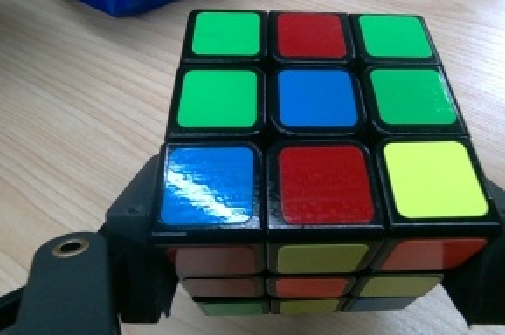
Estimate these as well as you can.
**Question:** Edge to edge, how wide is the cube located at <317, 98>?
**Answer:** about 2.3 inches

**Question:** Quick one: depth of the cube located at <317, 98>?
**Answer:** about 3.0 inches

